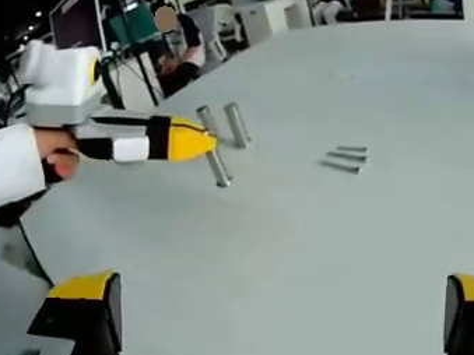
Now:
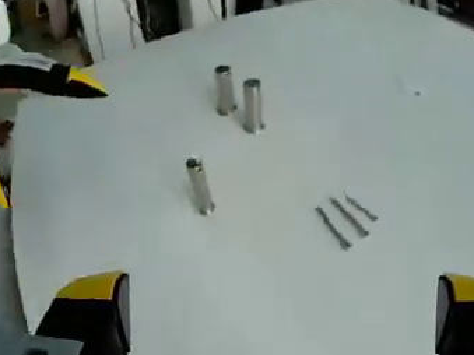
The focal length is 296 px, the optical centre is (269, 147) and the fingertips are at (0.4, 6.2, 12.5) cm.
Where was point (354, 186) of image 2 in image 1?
[339, 140]
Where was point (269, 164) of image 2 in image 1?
[268, 156]
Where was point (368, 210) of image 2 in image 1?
[358, 147]
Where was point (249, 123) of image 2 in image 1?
[239, 139]
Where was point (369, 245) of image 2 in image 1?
[371, 169]
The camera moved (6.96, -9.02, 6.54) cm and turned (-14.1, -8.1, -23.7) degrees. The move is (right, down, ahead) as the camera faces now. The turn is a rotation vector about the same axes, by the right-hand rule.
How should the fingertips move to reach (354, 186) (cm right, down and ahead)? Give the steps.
Match in image 1: (339, 140)
Lens distortion: small
With the camera's turn undone = (339, 140) rotated by (14.1, 8.1, 23.7) degrees = (399, 106)
Shift in y = 106 − 186 = -80 px
Pixels from centre = 106 − 147 = -41 px
Depth = (focal length × move down − pixels from centre × move ahead) / shift = (296 × (-9.02) − (-41) × 6.54) / (-80) = (-2669.92 − (-268.14)) / (-80) = -2401.78 / (-80) = 30.0 cm
Right of the camera ≈ 8.9 cm
Down from the camera ≈ 4.2 cm
Offset = (right, down, depth) − fingertips = (8.9, 4.2, 30.0) − (0.4, 6.2, 12.5) = (8.5, -2.0, 17.5) cm
Is that point where the fingertips would close? no
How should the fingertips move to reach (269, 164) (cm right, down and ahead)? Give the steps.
Match in image 1: (268, 156)
Lens distortion: small
With the camera's turn undone = (268, 156) rotated by (14.1, 8.1, 23.7) degrees = (321, 91)
Shift in y = 91 − 164 = -73 px
Pixels from centre = 91 − 147 = -56 px
Depth = (focal length × move down − pixels from centre × move ahead) / shift = (296 × (-9.02) − (-56) × 6.54) / (-73) = (-2669.92 − (-366.24)) / (-73) = -2303.68 / (-73) = 31.6 cm
Right of the camera = (x − centre x) × depth / focal length = (269 − 269) × 31.6 / 296 = 0.0 cm
Down from the camera = (y − centre y) × depth / focal length = (164 − 147) × 31.6 / 296 = 1.8 cm
Offset = (right, down, depth) − fingertips = (0.0, 1.8, 31.6) − (0.4, 6.2, 12.5) = (-0.4, -4.4, 19.1) cm
Is that point where the fingertips would close? no
